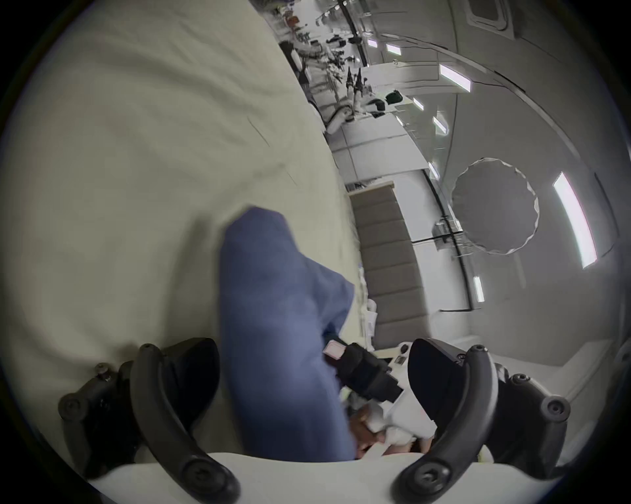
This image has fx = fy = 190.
Operator: The grey panel at pixel (389,266) is less than 260cm from camera, true? True or false?
Robot: true
Operator: depth from camera for the spot at (311,145)
Report lengths in cm. Leave out the unit.
Robot: 51
Operator: Can you tell me which is farther away, the spot at (371,266) or the spot at (349,162)?
Robot: spot at (349,162)
Operator: Estimate how far the spot at (387,123) lies from the grey panel at pixel (389,266) in the physical scene. Report lengths in cm. Leave out the unit.
Robot: 371
